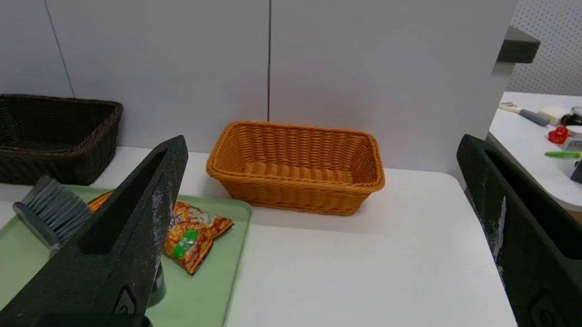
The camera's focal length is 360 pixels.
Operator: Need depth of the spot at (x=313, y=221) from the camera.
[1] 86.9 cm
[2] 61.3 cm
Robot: [2]
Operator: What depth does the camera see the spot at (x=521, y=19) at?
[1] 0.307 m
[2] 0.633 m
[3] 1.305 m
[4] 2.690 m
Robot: [3]
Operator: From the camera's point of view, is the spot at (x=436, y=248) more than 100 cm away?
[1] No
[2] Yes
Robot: [1]
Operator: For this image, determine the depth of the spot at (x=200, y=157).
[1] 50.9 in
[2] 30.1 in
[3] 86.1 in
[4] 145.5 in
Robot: [2]
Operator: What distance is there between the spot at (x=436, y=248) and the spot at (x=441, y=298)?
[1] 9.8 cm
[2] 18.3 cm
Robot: [1]
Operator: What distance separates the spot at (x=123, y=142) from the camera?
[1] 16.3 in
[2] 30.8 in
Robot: [2]
